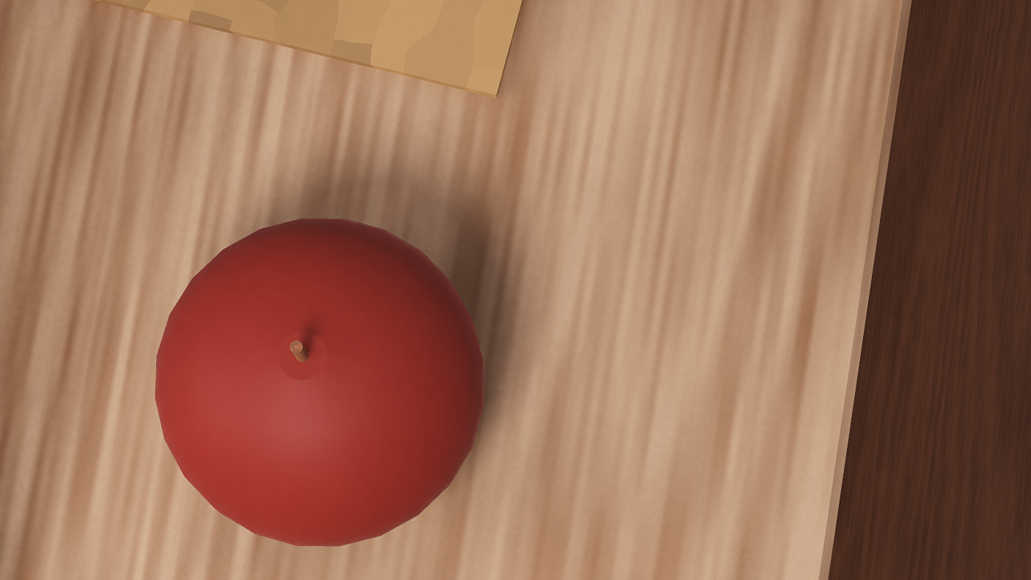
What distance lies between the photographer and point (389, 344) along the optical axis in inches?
27.07

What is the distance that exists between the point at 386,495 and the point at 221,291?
5.2 centimetres

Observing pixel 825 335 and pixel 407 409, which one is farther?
pixel 825 335

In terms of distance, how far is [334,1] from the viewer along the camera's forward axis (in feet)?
2.493

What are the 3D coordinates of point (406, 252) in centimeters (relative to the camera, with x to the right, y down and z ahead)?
(-2.2, -0.8, 70.5)

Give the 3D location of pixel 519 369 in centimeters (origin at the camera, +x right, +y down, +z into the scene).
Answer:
(0.1, 1.7, 74.5)

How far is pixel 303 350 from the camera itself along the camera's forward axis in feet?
2.221

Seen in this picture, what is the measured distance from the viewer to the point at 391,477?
69.1 cm

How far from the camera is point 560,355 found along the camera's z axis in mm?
745

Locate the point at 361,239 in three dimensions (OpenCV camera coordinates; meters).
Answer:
(-0.031, -0.010, 0.701)

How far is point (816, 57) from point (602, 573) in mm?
121

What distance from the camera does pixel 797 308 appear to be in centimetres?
74.4

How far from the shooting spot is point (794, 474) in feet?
2.418

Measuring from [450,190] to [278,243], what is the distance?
6.5 centimetres

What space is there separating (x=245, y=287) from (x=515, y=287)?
0.077 metres

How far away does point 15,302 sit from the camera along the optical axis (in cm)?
75.4

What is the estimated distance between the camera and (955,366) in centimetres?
168.9

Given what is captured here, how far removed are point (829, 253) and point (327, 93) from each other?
115 mm

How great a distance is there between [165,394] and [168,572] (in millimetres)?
56
